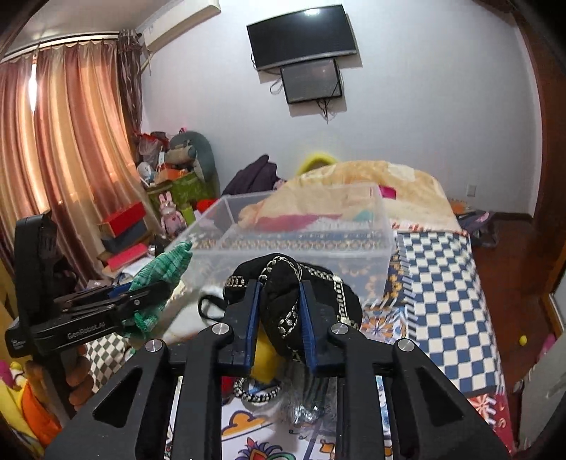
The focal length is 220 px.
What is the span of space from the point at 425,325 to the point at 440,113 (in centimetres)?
163.1

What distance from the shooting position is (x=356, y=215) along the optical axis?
31.8 cm

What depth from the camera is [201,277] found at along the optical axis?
0.26 metres

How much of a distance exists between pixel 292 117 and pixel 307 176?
2.716ft

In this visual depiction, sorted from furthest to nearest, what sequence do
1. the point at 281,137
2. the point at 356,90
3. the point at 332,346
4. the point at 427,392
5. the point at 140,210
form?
the point at 281,137 > the point at 356,90 > the point at 140,210 > the point at 332,346 > the point at 427,392

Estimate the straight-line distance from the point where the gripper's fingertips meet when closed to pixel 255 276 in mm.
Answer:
18

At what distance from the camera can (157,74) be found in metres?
1.49

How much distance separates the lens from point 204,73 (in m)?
1.42

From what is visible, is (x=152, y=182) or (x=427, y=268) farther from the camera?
(x=152, y=182)

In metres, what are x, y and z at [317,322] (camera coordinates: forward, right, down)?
(0.085, 0.017, 0.036)

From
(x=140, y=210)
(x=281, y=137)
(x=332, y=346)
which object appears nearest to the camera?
(x=332, y=346)

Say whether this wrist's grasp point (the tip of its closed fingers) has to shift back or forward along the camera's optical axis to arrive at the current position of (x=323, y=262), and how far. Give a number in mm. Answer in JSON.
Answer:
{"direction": "forward", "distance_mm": 60}

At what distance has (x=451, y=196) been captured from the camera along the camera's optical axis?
1.30m

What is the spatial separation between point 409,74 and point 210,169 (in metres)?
1.73

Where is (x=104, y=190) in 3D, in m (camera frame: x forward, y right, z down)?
(1.372, -1.419, -0.362)

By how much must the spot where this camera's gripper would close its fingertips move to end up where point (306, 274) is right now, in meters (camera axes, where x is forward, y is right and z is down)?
(0.006, 0.017, -0.012)

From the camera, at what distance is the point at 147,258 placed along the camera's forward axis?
855mm

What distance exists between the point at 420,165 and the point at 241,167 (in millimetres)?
1438

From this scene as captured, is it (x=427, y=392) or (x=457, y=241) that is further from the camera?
(x=457, y=241)

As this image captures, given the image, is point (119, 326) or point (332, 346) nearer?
point (332, 346)

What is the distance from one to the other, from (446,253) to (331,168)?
69.0 cm

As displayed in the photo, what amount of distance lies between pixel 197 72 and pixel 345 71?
4.012 ft

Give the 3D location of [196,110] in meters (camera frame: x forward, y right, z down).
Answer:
(1.614, -0.706, -1.093)

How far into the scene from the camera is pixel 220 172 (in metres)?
1.87

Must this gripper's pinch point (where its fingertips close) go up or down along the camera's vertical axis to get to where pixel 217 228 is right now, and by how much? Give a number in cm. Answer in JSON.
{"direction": "up", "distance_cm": 4.6}

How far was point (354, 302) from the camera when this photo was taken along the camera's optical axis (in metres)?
0.13

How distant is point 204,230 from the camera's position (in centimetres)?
31.7
